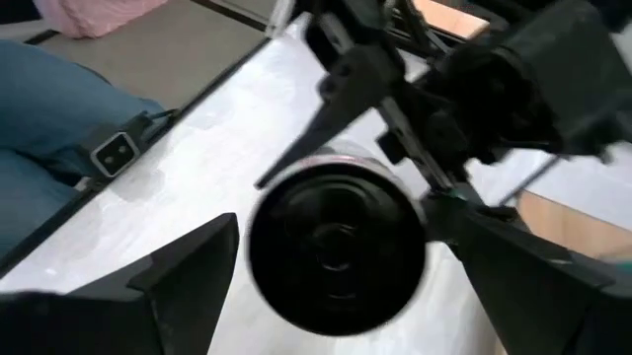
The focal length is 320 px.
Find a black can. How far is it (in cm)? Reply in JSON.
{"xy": [337, 236], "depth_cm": 9.9}
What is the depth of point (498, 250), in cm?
8.3
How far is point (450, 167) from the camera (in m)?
0.176
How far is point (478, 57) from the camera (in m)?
0.138
